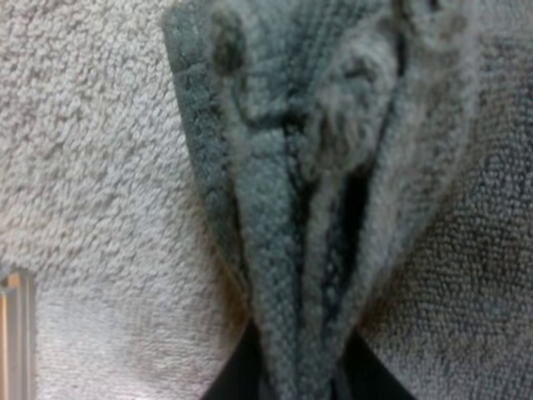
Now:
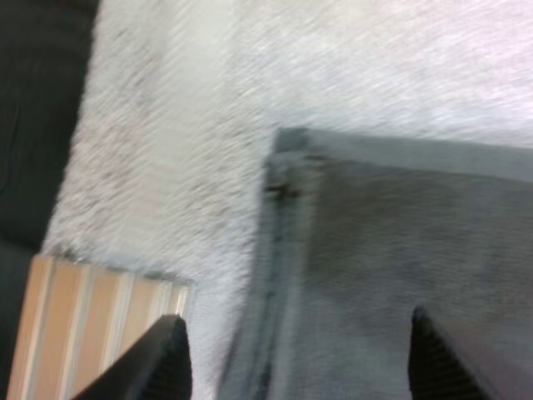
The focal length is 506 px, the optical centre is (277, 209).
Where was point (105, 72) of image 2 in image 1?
out of view
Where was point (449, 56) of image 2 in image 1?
out of view
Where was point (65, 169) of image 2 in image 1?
out of view
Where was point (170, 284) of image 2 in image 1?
out of view
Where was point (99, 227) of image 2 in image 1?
out of view
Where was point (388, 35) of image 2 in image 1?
out of view
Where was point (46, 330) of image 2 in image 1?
out of view
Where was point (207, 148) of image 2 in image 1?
[6, 38]
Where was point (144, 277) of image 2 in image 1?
out of view
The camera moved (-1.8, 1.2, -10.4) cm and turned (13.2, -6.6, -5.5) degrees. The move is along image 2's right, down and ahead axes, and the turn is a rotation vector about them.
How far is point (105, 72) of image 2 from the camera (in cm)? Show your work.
Match in image 1: out of view, so can't triangulate
Depth ≈ 26.1 cm
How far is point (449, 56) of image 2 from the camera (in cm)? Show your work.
Match in image 1: out of view, so can't triangulate
Depth ≈ 23.8 cm
